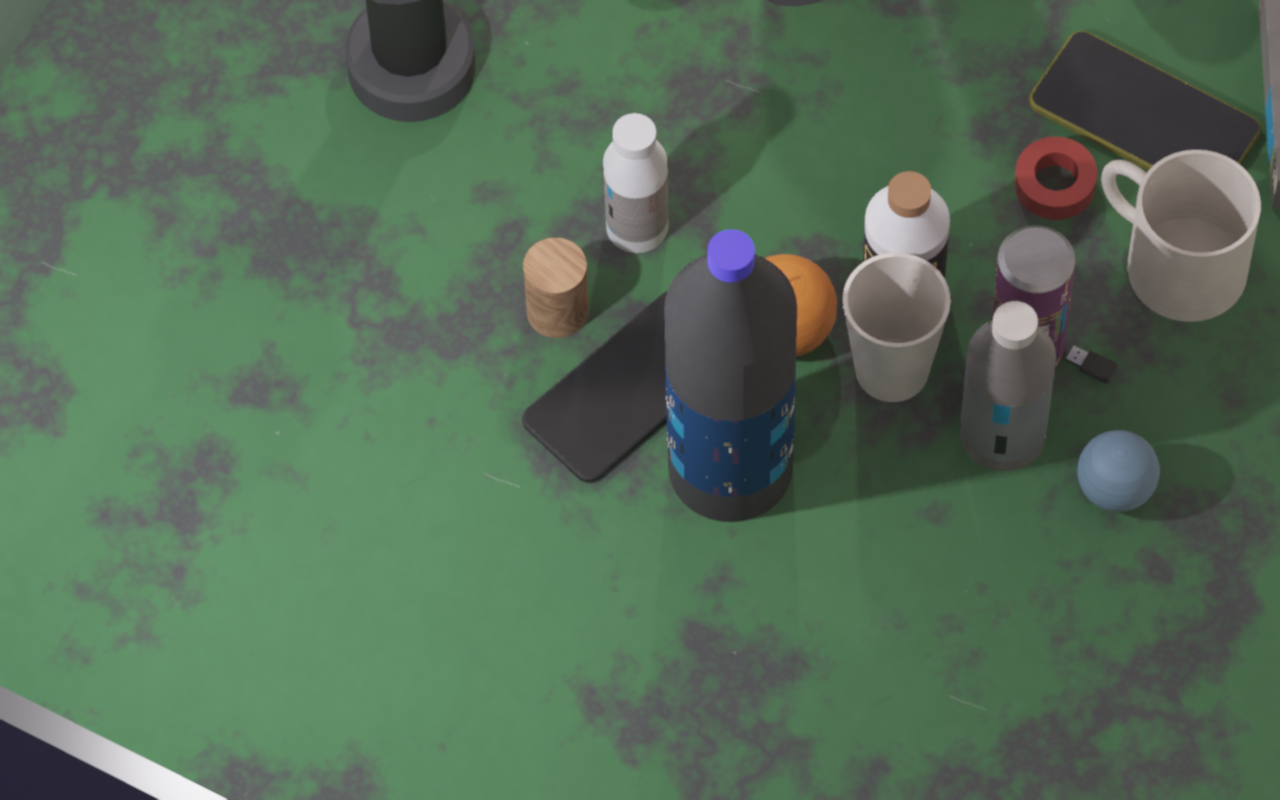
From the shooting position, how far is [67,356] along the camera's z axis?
3490mm

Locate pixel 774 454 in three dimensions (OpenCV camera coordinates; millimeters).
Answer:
(92, 37, 3354)

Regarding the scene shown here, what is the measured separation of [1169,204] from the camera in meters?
3.502

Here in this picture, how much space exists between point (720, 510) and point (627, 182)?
0.790 feet

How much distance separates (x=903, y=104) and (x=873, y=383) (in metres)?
0.247

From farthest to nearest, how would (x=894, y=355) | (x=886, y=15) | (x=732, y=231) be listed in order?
1. (x=886, y=15)
2. (x=894, y=355)
3. (x=732, y=231)

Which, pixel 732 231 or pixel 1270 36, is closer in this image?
pixel 732 231

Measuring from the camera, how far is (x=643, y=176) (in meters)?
3.434

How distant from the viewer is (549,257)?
3.445 m

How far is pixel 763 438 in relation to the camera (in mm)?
3320

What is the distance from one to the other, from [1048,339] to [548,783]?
0.457m

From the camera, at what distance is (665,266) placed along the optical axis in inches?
138.46

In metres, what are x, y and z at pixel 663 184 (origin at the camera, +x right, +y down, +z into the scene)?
(0.017, -0.152, 3.458)

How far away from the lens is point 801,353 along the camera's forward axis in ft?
11.326

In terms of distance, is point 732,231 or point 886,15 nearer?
point 732,231

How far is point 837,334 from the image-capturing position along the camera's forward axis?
137.36 inches

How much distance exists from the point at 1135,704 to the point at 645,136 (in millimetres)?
520

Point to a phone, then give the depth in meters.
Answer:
(1137,105), 3.563 meters
